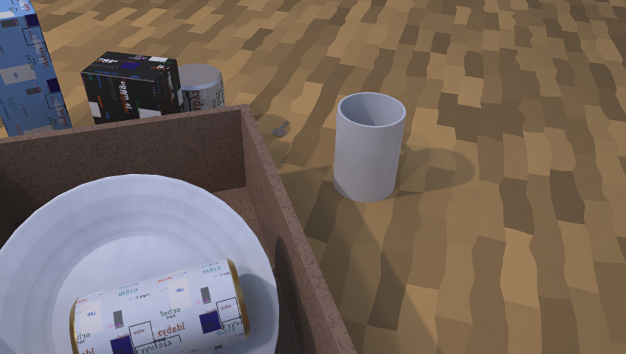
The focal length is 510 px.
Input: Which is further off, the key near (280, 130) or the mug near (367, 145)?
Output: key
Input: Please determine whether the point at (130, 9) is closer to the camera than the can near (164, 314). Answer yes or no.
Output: no
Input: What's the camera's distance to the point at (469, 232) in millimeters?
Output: 612
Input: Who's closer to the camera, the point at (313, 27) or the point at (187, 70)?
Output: point at (187, 70)
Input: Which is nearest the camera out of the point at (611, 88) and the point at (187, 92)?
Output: point at (187, 92)
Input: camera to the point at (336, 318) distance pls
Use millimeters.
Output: 367
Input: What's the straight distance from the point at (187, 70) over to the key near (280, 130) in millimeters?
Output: 164
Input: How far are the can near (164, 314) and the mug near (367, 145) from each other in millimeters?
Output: 319
